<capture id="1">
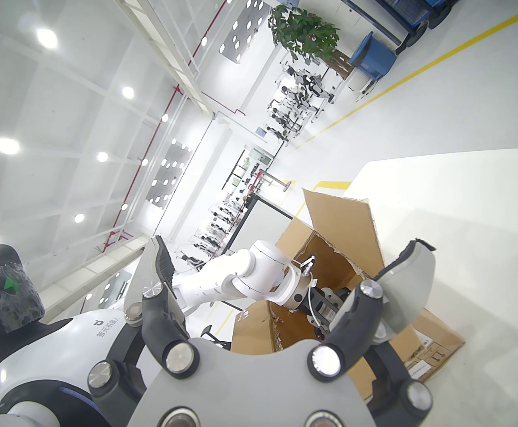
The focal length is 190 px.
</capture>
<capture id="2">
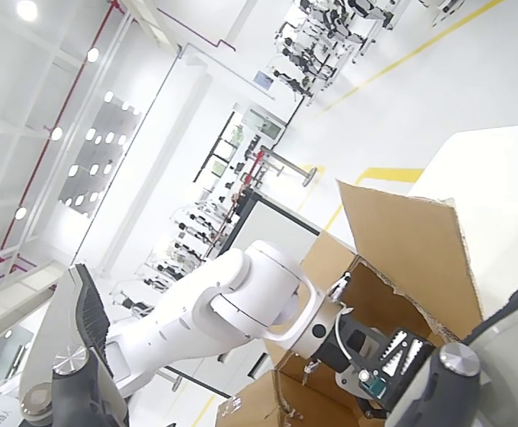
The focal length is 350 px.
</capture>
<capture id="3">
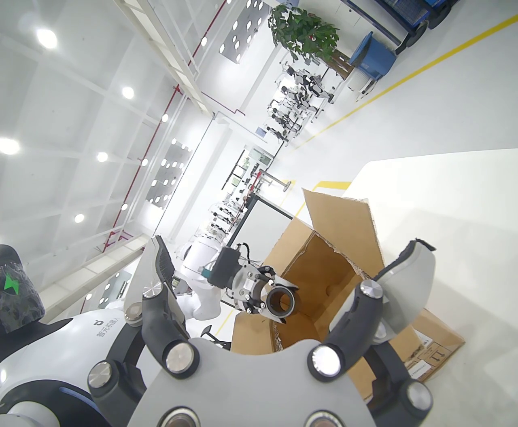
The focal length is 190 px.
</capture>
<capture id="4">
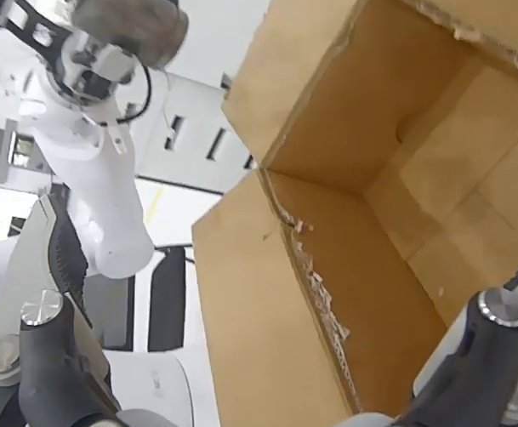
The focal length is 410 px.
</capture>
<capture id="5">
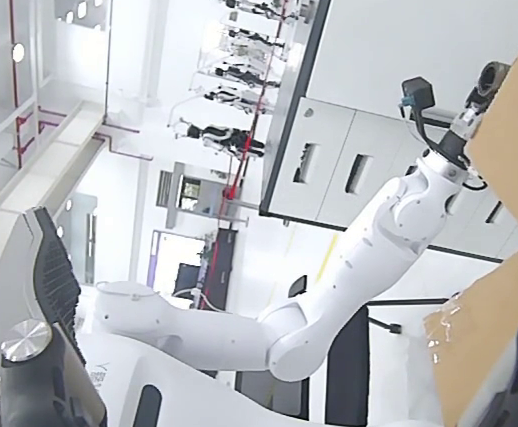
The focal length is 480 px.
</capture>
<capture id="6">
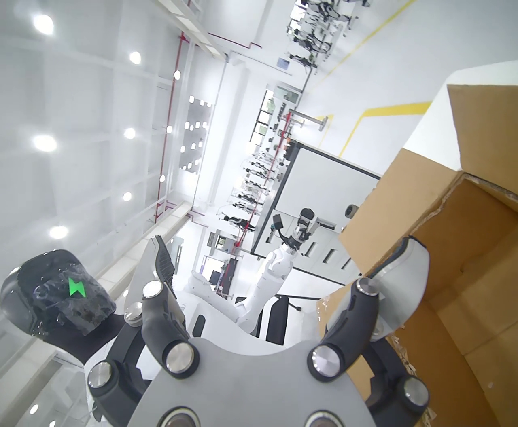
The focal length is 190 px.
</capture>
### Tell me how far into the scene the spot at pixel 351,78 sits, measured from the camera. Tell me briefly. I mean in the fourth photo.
It's about 0.39 m away.

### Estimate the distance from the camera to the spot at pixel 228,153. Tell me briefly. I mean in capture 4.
It's 1.16 m away.

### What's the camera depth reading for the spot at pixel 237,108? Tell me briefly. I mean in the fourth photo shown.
It's about 0.50 m away.

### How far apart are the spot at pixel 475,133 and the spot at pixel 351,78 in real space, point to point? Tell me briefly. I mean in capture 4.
Around 0.13 m.

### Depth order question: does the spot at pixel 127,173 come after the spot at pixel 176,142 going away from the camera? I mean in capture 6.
No

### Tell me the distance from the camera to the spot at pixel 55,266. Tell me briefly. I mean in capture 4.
The camera is 0.10 m from the spot at pixel 55,266.

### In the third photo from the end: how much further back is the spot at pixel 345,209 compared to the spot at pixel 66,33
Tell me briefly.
0.11 m farther.

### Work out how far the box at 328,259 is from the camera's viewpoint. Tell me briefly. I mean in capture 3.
Somewhere near 0.48 m.

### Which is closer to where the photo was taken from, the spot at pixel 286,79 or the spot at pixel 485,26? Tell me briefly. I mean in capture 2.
Looks like the spot at pixel 485,26.

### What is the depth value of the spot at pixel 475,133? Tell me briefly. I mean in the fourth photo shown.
Maybe 0.40 m.

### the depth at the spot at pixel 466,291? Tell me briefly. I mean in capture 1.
0.30 m from the camera.

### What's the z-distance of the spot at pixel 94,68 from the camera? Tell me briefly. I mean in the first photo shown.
It's roughly 2.44 m from the lens.

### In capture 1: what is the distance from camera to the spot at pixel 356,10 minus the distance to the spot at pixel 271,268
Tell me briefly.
The gap is 2.40 m.

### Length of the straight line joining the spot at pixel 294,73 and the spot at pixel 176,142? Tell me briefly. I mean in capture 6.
My estimate is 3.38 m.

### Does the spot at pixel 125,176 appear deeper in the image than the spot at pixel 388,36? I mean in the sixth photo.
Yes

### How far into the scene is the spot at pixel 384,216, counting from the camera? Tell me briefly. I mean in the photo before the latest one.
It's roughly 0.75 m from the lens.

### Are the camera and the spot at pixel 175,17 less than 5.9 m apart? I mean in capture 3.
Yes

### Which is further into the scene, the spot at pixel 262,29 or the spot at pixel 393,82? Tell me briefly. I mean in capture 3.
The spot at pixel 262,29 is deeper.

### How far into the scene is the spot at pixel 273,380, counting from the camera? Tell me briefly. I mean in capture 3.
Around 0.05 m.

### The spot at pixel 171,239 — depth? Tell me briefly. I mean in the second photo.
Roughly 5.05 m from the viewpoint.

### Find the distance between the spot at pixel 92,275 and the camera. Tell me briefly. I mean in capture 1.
Roughly 3.67 m.

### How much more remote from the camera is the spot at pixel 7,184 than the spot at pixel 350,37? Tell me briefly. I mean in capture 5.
The spot at pixel 7,184 is 4.36 m farther back.

